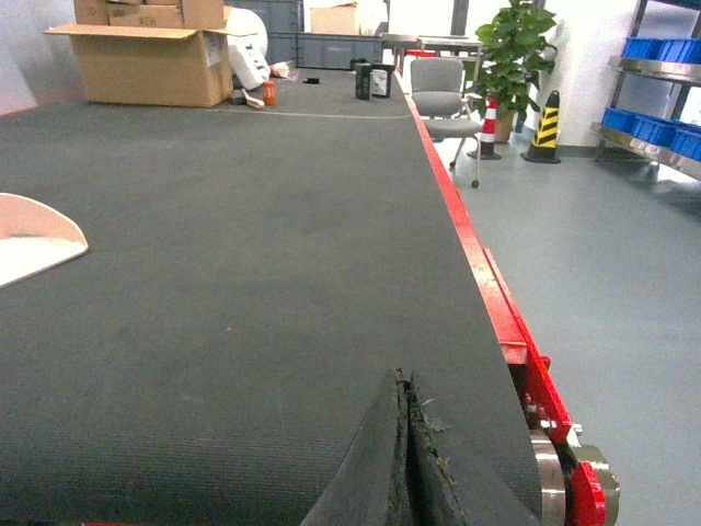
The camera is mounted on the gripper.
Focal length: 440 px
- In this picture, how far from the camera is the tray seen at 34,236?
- Depth: 61.8 centimetres.
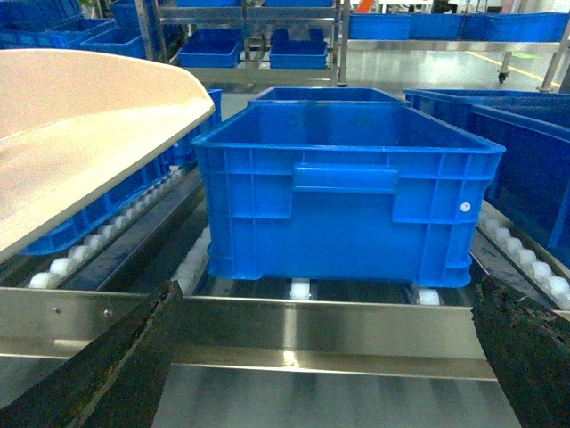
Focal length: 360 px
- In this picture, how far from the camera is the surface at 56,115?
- Depth: 29.6 centimetres.
